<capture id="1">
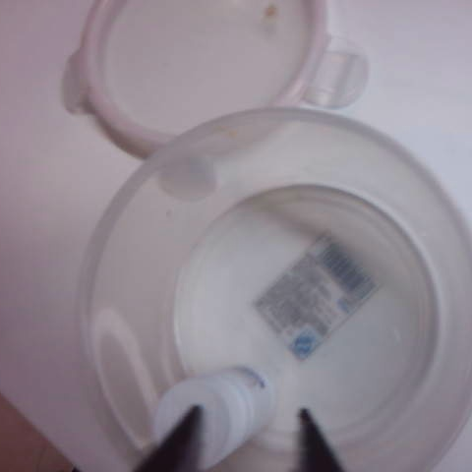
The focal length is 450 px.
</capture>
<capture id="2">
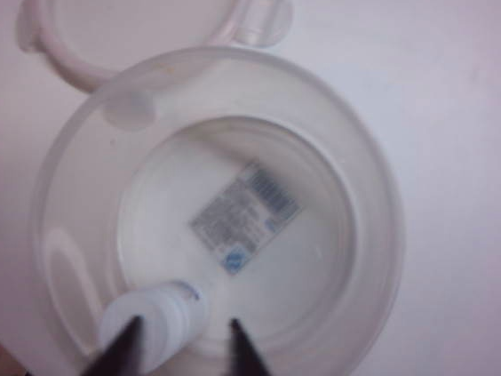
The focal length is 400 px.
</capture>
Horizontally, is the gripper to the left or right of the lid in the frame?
right
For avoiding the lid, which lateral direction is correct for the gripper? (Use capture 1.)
right
